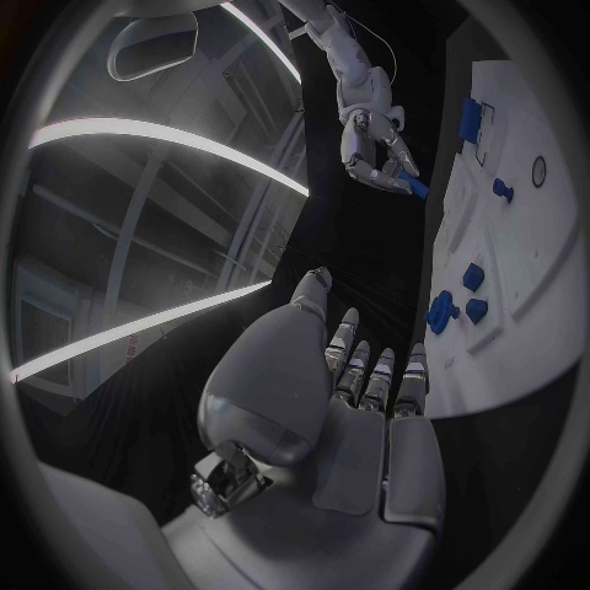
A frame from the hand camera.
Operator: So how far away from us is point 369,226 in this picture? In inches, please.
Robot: 50.2 inches
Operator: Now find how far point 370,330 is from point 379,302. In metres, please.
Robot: 0.166 metres
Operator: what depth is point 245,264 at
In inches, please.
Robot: 101.6 inches
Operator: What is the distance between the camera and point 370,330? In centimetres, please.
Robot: 98.2 centimetres
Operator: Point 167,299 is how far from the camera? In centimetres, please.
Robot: 208.9 centimetres
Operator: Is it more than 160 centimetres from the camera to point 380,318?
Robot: No
